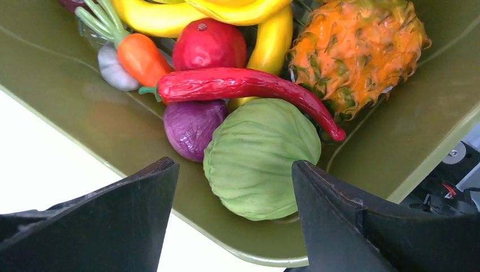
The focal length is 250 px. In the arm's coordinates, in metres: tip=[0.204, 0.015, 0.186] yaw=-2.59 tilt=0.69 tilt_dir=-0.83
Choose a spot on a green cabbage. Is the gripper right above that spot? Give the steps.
Green cabbage: pixel (264, 158)
Going straight down, the gripper lands at: (239, 155)
Error right in the image ≈ 0.017 m
Error up in the image ≈ -0.002 m
Image right, in the arm's axes = (cos(yaw), sin(yaw)) = (cos(-2.59), sin(-2.59)) = (-0.852, -0.524)
Image up, in the arm's axes = (-sin(yaw), cos(yaw)) = (0.524, -0.852)
Move = error right * image right + error up * image up = 0.017 * (-0.852, -0.524) + (-0.002) * (0.524, -0.852) = (-0.016, -0.007) m
Target = tip + move = (0.204, 0.015) + (-0.016, -0.007) = (0.188, 0.008) m
Length of the move = sqrt((-0.016)^2 + (-0.007)^2) = 0.017 m
Lined up (within 0.02 m)? 0.017 < 0.02, so yes
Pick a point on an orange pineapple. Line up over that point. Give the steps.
Orange pineapple: pixel (356, 54)
Going straight down, the gripper lands at: (239, 155)
Error right in the image ≈ 0.080 m
Error up in the image ≈ 0.071 m
Image right, in the arm's axes = (cos(yaw), sin(yaw)) = (cos(-2.59), sin(-2.59)) = (-0.852, -0.524)
Image up, in the arm's axes = (-sin(yaw), cos(yaw)) = (0.524, -0.852)
Move = error right * image right + error up * image up = 0.080 * (-0.852, -0.524) + 0.071 * (0.524, -0.852) = (-0.031, -0.102) m
Target = tip + move = (0.204, 0.015) + (-0.031, -0.102) = (0.173, -0.087) m
Length of the move = sqrt((-0.031)^2 + (-0.102)^2) = 0.107 m
Lined up before the move (within 0.02 m)? 0.107 >= 0.02, so no
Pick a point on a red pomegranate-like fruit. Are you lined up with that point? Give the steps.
Red pomegranate-like fruit: pixel (210, 45)
Going straight down, the gripper lands at: (239, 155)
Error right in the image ≈ -0.034 m
Error up in the image ≈ 0.082 m
Image right, in the arm's axes = (cos(yaw), sin(yaw)) = (cos(-2.59), sin(-2.59)) = (-0.852, -0.524)
Image up, in the arm's axes = (-sin(yaw), cos(yaw)) = (0.524, -0.852)
Move = error right * image right + error up * image up = -0.034 * (-0.852, -0.524) + 0.082 * (0.524, -0.852) = (0.072, -0.052) m
Target = tip + move = (0.204, 0.015) + (0.072, -0.052) = (0.276, -0.037) m
Length of the move = sqrt(0.072^2 + (-0.052)^2) = 0.089 m
Lined up (within 0.02 m)? 0.089 >= 0.02, so no
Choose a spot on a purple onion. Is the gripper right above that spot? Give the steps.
Purple onion: pixel (192, 127)
Going straight down, the gripper lands at: (239, 155)
Error right in the image ≈ -0.045 m
Error up in the image ≈ 0.013 m
Image right, in the arm's axes = (cos(yaw), sin(yaw)) = (cos(-2.59), sin(-2.59)) = (-0.852, -0.524)
Image up, in the arm's axes = (-sin(yaw), cos(yaw)) = (0.524, -0.852)
Move = error right * image right + error up * image up = -0.045 * (-0.852, -0.524) + 0.013 * (0.524, -0.852) = (0.045, 0.013) m
Target = tip + move = (0.204, 0.015) + (0.045, 0.013) = (0.249, 0.028) m
Length of the move = sqrt(0.045^2 + 0.013^2) = 0.047 m
Lined up (within 0.02 m)? 0.047 >= 0.02, so no
